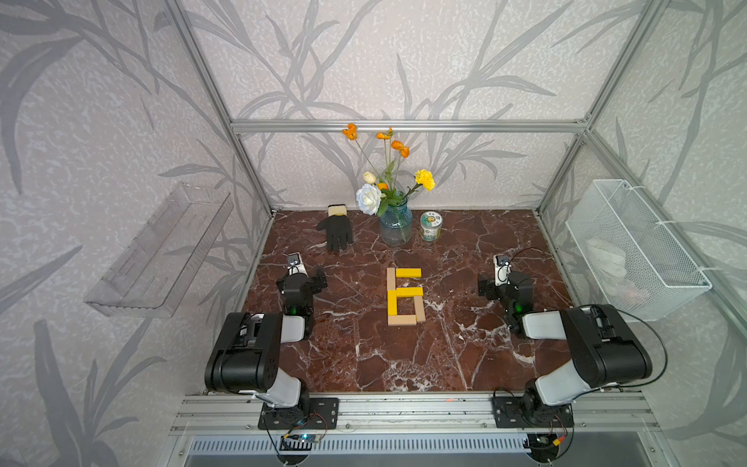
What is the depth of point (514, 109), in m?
0.952
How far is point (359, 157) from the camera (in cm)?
107.8
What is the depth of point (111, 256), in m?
0.584
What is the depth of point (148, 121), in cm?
66.8
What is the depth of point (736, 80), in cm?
57.2
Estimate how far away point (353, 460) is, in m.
0.695
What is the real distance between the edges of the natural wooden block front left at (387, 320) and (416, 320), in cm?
9.2
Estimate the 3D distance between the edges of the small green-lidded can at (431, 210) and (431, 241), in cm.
12.2
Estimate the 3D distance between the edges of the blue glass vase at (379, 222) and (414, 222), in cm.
12.7
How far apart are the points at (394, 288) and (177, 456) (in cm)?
69.7
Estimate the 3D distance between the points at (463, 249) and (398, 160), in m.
0.416
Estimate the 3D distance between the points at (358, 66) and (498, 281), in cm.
75.3
